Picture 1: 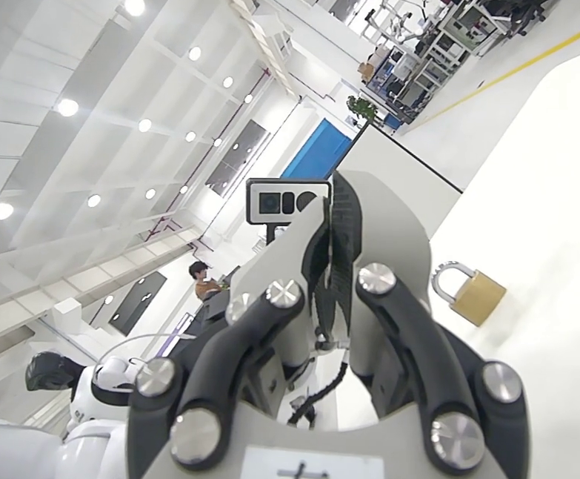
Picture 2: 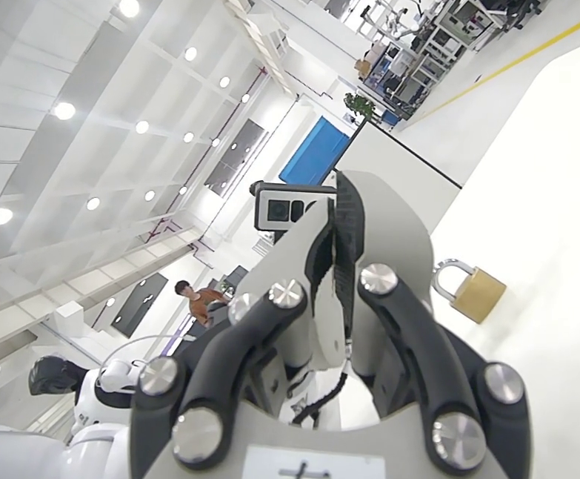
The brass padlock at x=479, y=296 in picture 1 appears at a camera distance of 0.34 m.
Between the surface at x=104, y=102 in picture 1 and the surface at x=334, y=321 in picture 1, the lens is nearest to the surface at x=334, y=321 in picture 1.
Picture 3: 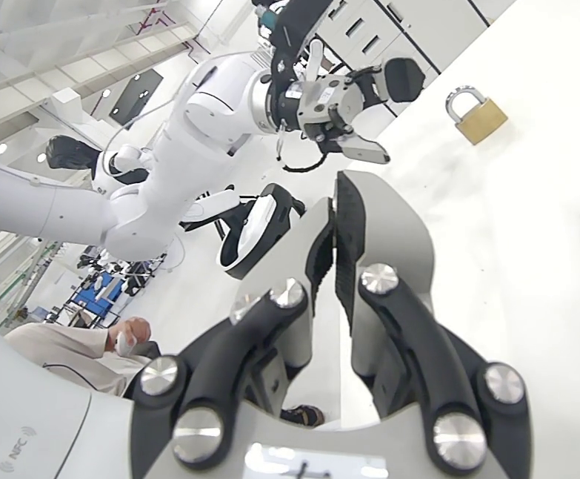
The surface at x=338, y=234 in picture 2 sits 0.12 m from the camera.
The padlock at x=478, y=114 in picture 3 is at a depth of 0.34 m.
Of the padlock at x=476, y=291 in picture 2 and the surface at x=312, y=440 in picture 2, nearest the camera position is the surface at x=312, y=440 in picture 2.
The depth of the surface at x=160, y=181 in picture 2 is 6.88 m.
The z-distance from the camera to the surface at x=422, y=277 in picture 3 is 0.09 m.
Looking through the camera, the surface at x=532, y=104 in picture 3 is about 0.31 m away.
